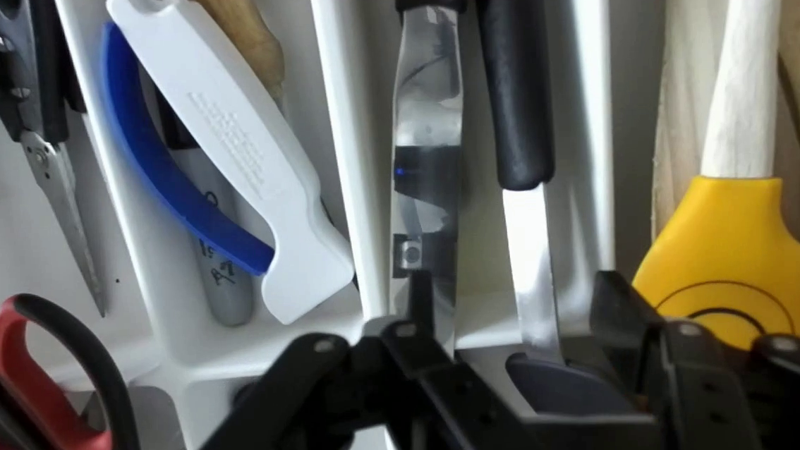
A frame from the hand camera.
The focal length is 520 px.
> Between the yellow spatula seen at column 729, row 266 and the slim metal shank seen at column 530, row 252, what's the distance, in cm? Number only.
6.8
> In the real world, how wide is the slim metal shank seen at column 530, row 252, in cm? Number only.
1.5
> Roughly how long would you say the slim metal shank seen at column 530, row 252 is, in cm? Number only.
6.1
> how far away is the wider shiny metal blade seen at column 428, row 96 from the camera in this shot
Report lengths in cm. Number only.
20.5
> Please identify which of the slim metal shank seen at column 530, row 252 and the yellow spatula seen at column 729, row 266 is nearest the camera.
yellow spatula
